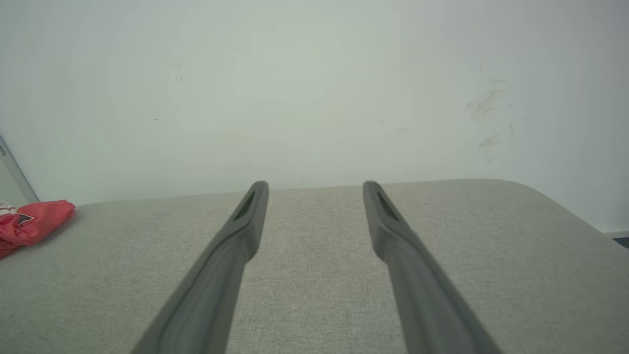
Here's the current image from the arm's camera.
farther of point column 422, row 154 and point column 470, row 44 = Point column 422, row 154.
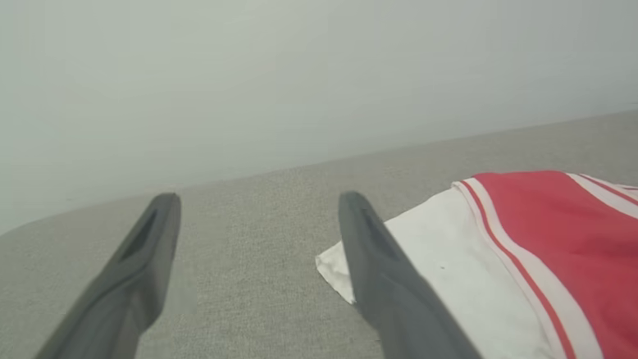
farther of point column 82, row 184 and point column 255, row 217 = Point column 82, row 184.
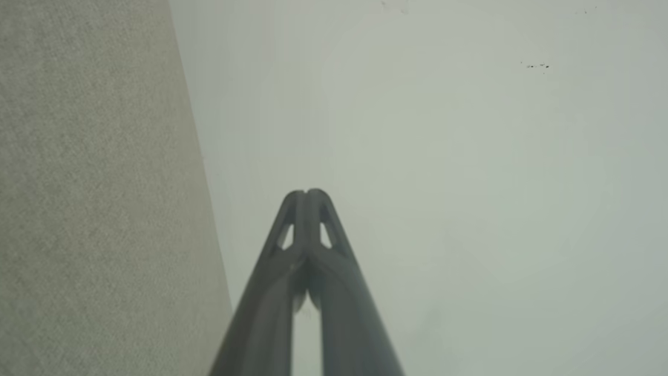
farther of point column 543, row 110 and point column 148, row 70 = Point column 543, row 110.
